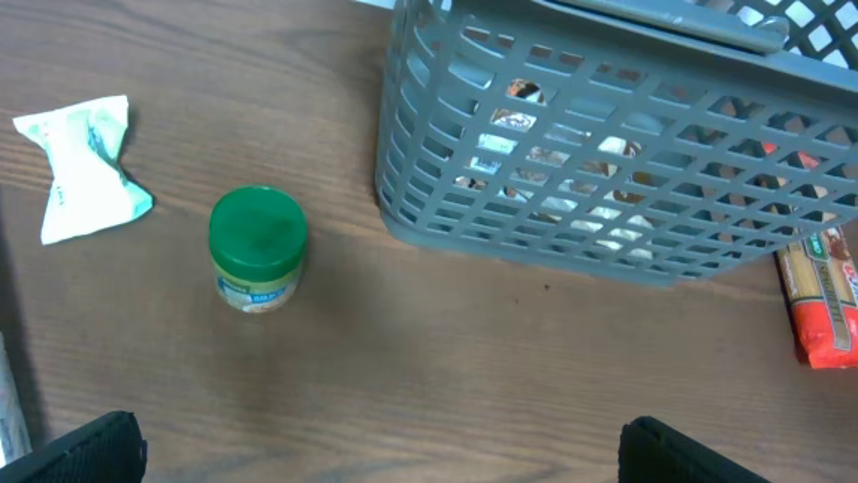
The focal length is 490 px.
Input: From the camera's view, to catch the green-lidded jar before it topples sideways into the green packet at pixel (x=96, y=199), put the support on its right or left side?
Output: Left
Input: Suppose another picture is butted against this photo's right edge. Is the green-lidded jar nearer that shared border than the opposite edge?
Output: No
